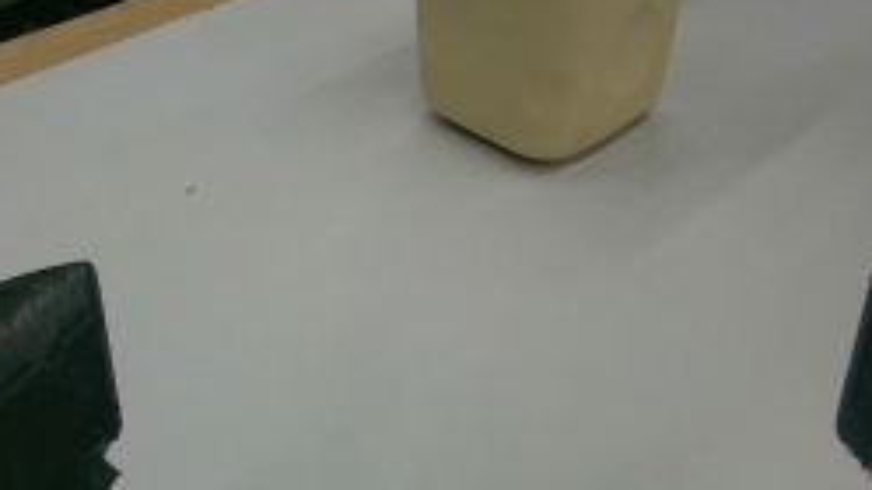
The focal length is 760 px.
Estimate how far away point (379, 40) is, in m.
0.384
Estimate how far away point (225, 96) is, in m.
0.347
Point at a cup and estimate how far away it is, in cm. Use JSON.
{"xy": [551, 15], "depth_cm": 24.9}
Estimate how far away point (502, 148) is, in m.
0.308
